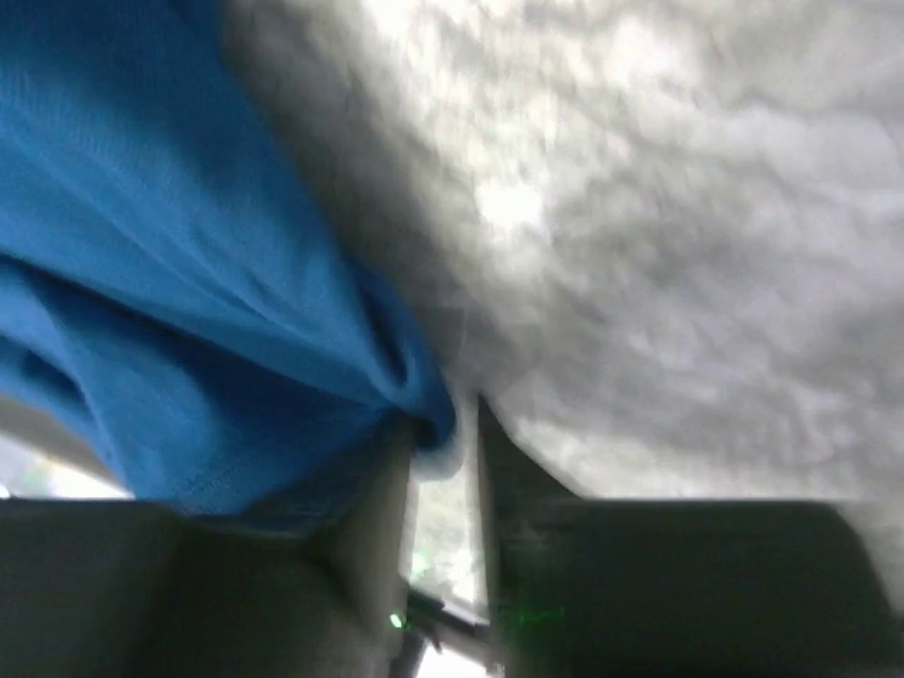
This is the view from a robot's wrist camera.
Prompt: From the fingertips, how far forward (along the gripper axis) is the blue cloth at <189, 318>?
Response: 0.010 m

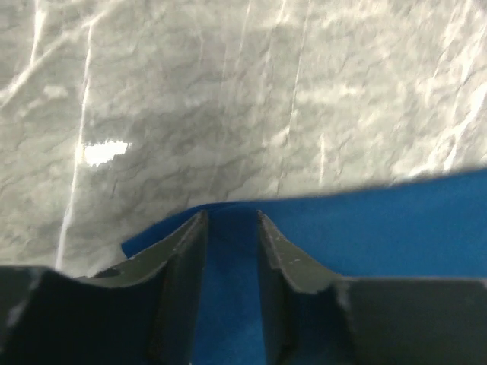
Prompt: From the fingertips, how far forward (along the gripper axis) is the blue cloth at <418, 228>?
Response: 0.019 m

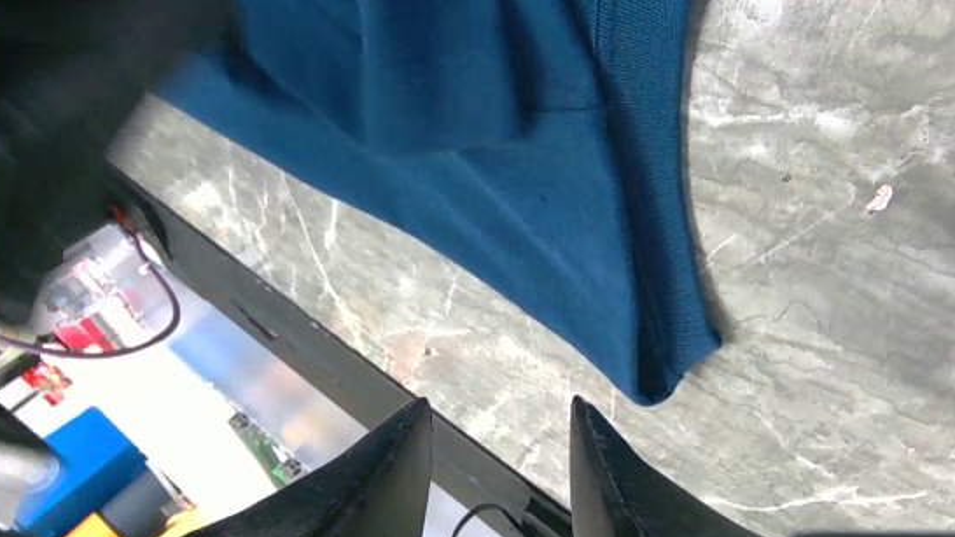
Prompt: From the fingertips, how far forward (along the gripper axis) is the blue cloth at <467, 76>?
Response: 0.088 m

